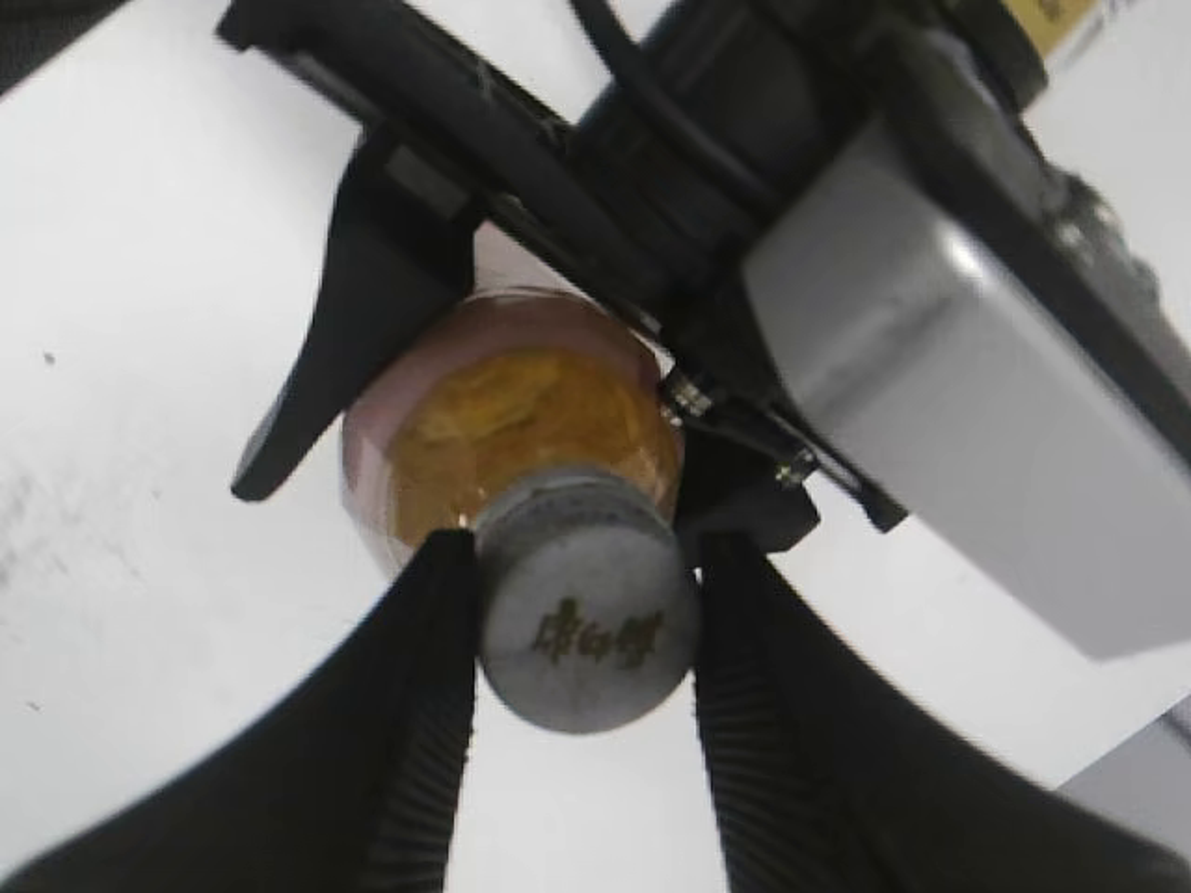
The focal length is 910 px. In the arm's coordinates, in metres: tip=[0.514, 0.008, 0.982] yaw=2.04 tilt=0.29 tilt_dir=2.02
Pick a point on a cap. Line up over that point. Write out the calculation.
Cap: at (587, 624)
Where the gripper would land: (591, 604)
Error right in the image ≈ -0.003 m
Error up in the image ≈ 0.001 m
Image right, in the arm's axes = (cos(yaw), sin(yaw)) = (cos(2.04), sin(2.04)) = (-0.452, 0.892)
Image up, in the arm's axes = (-sin(yaw), cos(yaw)) = (-0.892, -0.452)
Move = error right × image right + error up × image up = -0.003 × (-0.452, 0.892) + 0.001 × (-0.892, -0.452) = (0.000, -0.003) m
Goal = tip + move = (0.514, 0.008) + (0.000, -0.003) = (0.514, 0.005) m
Length of the move = √(0.000² + (-0.003)²) = 0.003 m
Lined up to begin with (within 0.02 m)? 0.003 < 0.02, so yes
